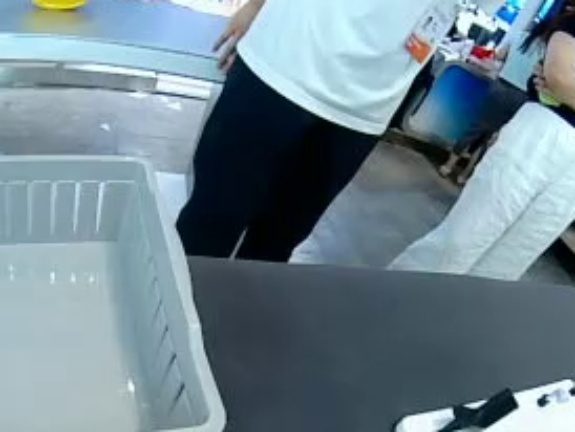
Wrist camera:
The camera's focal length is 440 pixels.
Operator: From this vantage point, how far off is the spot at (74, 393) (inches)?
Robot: ~9.5 in.
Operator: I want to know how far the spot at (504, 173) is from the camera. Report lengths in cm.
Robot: ~115.3 cm.
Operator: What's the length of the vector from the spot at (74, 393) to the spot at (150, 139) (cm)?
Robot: ~202.1 cm.
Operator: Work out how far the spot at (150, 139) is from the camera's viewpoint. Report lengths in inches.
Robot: ~83.5 in.
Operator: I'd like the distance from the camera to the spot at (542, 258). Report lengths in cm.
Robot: ~249.8 cm.
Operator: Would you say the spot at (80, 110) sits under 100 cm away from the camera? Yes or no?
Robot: No.
